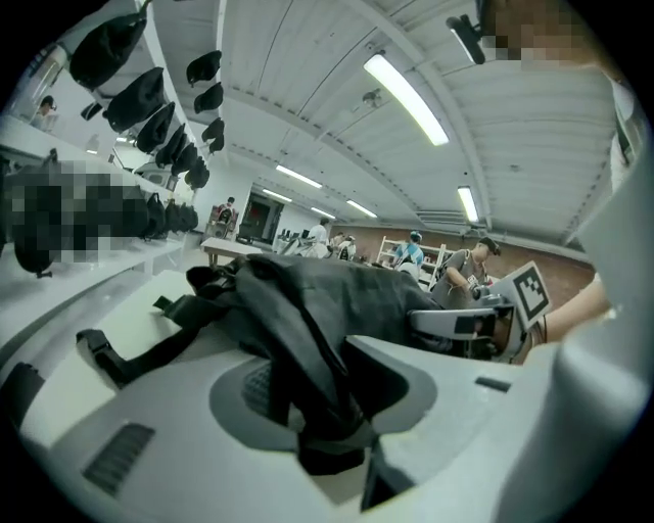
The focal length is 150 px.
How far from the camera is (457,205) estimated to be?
2.86 meters

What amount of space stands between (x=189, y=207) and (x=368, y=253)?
4715mm

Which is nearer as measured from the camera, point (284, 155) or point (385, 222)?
point (284, 155)

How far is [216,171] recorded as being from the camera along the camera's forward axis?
12.151 feet

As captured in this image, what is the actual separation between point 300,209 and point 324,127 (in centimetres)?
349.9

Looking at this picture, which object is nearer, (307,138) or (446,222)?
(307,138)

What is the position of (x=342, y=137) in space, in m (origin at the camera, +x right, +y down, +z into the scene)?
(0.301, -2.131, 2.222)

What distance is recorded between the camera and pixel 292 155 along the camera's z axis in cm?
323.6

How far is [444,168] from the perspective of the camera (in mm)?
1993

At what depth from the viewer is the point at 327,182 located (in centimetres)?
426.9

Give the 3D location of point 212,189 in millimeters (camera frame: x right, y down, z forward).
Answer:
(-3445, -2177, 3811)

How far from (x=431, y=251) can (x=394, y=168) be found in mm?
2485

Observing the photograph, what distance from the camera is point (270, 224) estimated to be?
5.37 metres

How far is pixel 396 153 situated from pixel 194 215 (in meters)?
3.02

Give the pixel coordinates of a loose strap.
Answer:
[153,359]

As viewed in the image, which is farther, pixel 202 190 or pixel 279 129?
pixel 202 190

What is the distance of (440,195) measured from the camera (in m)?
2.81

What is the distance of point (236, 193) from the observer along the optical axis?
423.9 centimetres
